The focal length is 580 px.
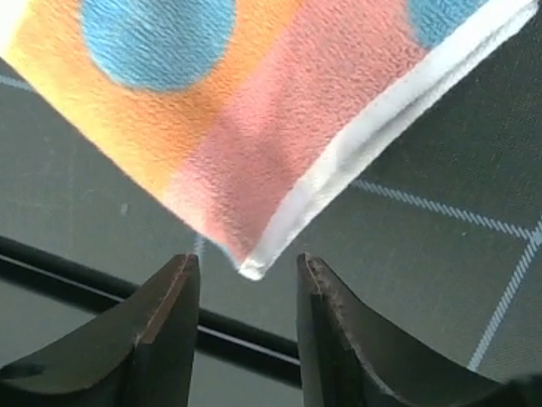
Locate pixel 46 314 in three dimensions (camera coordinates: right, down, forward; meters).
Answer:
(-0.099, 0.049, 0.253)

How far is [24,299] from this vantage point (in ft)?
0.832

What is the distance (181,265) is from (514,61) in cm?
10.1

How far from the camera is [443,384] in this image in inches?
2.83

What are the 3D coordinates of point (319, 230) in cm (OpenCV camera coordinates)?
(1.6, 0.9, 19.5)

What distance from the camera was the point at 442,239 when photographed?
18.2 centimetres

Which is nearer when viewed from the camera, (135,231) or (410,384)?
(410,384)

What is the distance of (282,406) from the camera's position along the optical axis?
0.234 meters

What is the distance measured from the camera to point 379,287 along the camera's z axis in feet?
0.646

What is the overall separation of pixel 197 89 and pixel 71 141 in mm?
77

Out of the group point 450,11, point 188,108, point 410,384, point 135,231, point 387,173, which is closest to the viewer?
point 410,384

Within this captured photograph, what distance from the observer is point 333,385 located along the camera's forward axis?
0.091 metres

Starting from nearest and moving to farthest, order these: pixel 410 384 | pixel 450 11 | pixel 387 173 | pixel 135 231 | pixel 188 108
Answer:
pixel 410 384, pixel 450 11, pixel 188 108, pixel 387 173, pixel 135 231

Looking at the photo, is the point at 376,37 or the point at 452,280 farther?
the point at 452,280

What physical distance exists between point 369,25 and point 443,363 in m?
0.086

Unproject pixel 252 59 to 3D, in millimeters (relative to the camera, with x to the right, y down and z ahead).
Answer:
(-5, -37, 150)

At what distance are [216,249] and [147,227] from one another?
28mm

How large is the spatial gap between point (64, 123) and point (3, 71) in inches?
1.12

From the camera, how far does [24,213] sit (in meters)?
0.233

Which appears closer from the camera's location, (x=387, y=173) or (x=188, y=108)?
(x=188, y=108)

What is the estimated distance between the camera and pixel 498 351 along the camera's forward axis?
0.636ft

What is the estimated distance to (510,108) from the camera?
0.159 m

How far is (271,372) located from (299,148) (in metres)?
0.111
